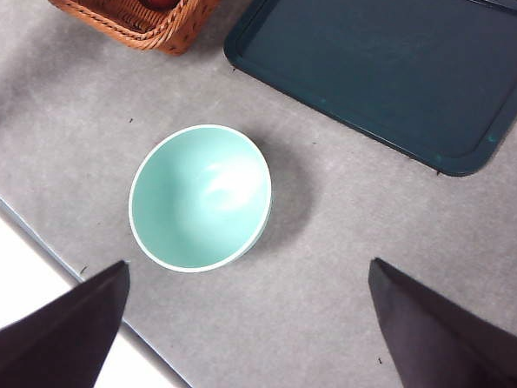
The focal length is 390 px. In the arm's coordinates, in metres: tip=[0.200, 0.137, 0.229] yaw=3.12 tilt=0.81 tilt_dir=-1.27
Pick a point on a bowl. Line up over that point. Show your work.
Bowl: at (200, 198)
Going straight down, the gripper lands at: (332, 313)
Gap right in the picture: about -0.113 m
Gap up in the picture: about 0.103 m
Picture right, in the arm's axes = (cos(yaw), sin(yaw)) = (cos(3.12), sin(3.12)) = (-1.000, 0.022)
Picture up, in the arm's axes = (-sin(yaw), cos(yaw)) = (-0.022, -1.000)
Move = gap right * picture right + gap up * picture up = -0.113 * (-1.000, 0.022) + 0.103 * (-0.022, -1.000) = (0.111, -0.105) m
Target = tip + move = (0.200, 0.137) + (0.111, -0.105) = (0.311, 0.032) m
Distance to move = sqrt(0.111^2 + (-0.105)^2) = 0.153 m
Lined up before the move (within 0.02 m)? 0.153 >= 0.02, so no
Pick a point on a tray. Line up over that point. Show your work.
Tray: at (381, 58)
Going straight down, the gripper lands at: (332, 313)
Gap right in the picture: about 0.062 m
Gap up in the picture: about 0.217 m
Picture right, in the arm's axes = (cos(yaw), sin(yaw)) = (cos(3.12), sin(3.12)) = (-1.000, 0.022)
Picture up, in the arm's axes = (-sin(yaw), cos(yaw)) = (-0.022, -1.000)
Move = gap right * picture right + gap up * picture up = 0.062 * (-1.000, 0.022) + 0.217 * (-0.022, -1.000) = (-0.067, -0.216) m
Target = tip + move = (0.200, 0.137) + (-0.067, -0.216) = (0.133, -0.079) m
Distance to move = sqrt((-0.067)^2 + (-0.216)^2) = 0.226 m
Lined up before the move (within 0.02 m)? 0.226 >= 0.02, so no
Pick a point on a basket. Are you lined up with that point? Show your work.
Basket: at (137, 10)
Going straight down, the gripper lands at: (332, 313)
Gap right in the picture: about -0.193 m
Gap up in the picture: about 0.332 m
Picture right, in the arm's axes = (cos(yaw), sin(yaw)) = (cos(3.12), sin(3.12)) = (-1.000, 0.022)
Picture up, in the arm's axes = (-sin(yaw), cos(yaw)) = (-0.022, -1.000)
Move = gap right * picture right + gap up * picture up = -0.193 * (-1.000, 0.022) + 0.332 * (-0.022, -1.000) = (0.186, -0.336) m
Target = tip + move = (0.200, 0.137) + (0.186, -0.336) = (0.386, -0.199) m
Distance to move = sqrt(0.186^2 + (-0.336)^2) = 0.384 m
Lined up (within 0.02 m)? 0.384 >= 0.02, so no
